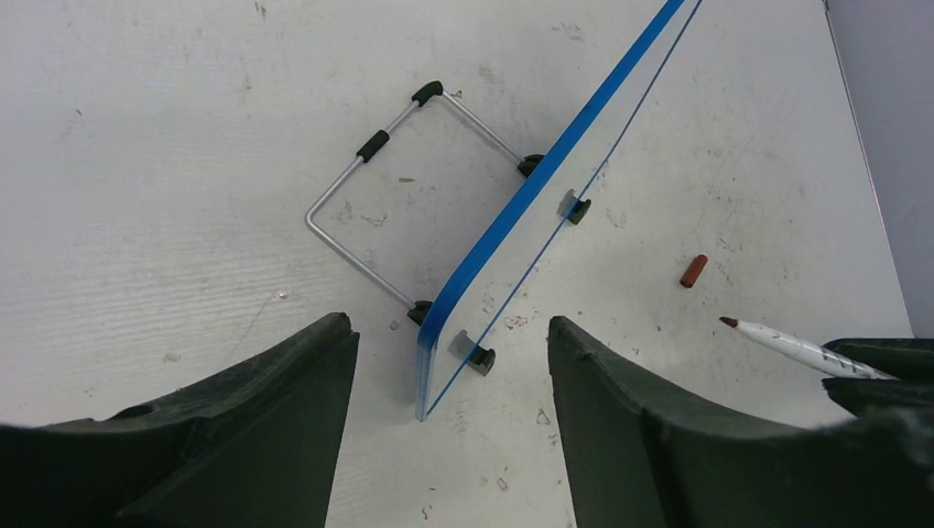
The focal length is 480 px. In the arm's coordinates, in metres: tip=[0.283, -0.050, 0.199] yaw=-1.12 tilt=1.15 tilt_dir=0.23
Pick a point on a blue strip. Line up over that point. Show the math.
Blue strip: at (465, 274)
Spot straight below the gripper: (330, 348)
Offset right in the picture ~ -0.002 m
Offset up in the picture ~ 0.013 m
Picture right, in the arm's axes = (cos(yaw), sin(yaw)) = (cos(-1.12), sin(-1.12)) = (0.436, -0.900)
Picture up, in the arm's axes = (-sin(yaw), cos(yaw)) = (0.900, 0.436)
Move = offset right * picture right + offset up * picture up = -0.002 * (0.436, -0.900) + 0.013 * (0.900, 0.436) = (0.011, 0.007) m
Target = tip + move = (0.283, -0.050) + (0.011, 0.007) = (0.294, -0.043) m
Distance to move = sqrt(0.011**2 + 0.007**2) = 0.013 m
Already lined up (within 0.02 m)? 0.013 < 0.02, so yes
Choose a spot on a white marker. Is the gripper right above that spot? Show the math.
White marker: at (792, 347)
Spot straight below the gripper: (330, 348)
Offset right in the picture ~ 0.152 m
Offset up in the picture ~ -0.003 m
Picture right, in the arm's axes = (cos(yaw), sin(yaw)) = (cos(-1.12), sin(-1.12)) = (0.436, -0.900)
Picture up, in the arm's axes = (-sin(yaw), cos(yaw)) = (0.900, 0.436)
Move = offset right * picture right + offset up * picture up = 0.152 * (0.436, -0.900) + (-0.003) * (0.900, 0.436) = (0.064, -0.138) m
Target = tip + move = (0.283, -0.050) + (0.064, -0.138) = (0.347, -0.188) m
Distance to move = sqrt(0.064**2 + (-0.138)**2) = 0.152 m
Lined up (within 0.02 m)? 0.152 >= 0.02, so no
